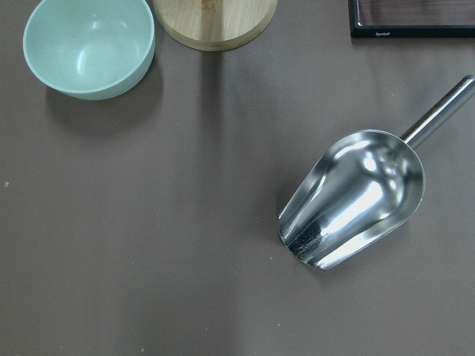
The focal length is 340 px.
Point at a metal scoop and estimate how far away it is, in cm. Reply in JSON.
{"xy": [364, 188], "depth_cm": 34.2}
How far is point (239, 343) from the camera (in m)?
0.332
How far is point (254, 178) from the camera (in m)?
0.368
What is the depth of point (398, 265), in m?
0.344
